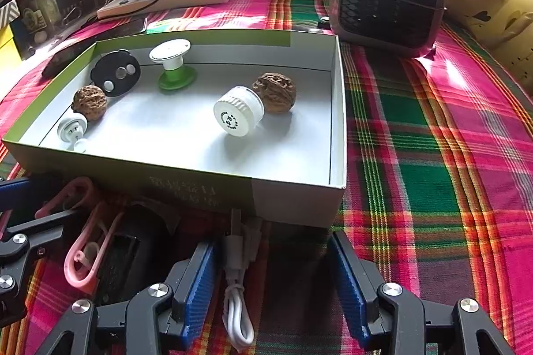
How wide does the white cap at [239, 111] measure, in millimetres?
30 mm

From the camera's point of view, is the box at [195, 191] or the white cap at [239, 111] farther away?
the white cap

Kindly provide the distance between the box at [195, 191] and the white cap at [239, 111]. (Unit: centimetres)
5.5 cm

